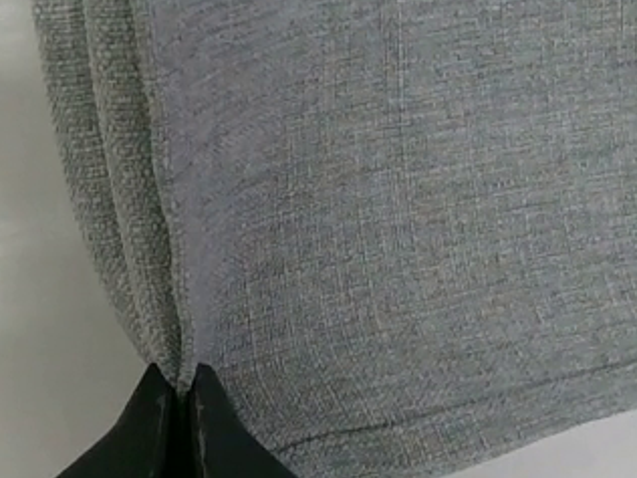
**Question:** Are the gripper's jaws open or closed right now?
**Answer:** The jaws look closed, pinched together on the edge of the fabric.

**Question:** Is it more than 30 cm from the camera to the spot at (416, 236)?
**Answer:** No.

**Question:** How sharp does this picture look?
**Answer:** Slightly soft and a bit blurry.

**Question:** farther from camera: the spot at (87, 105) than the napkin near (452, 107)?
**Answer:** No.

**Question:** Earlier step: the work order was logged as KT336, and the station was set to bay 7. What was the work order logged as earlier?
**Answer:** The work order was logged as KT336.

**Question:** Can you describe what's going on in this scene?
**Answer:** A dark gripper at the bottom left is pinching the edge of a grey woven cloth. The cloth fills most of the view, with folds along its left side and a seam near its lower edge. A plain, pale surface shows around it.

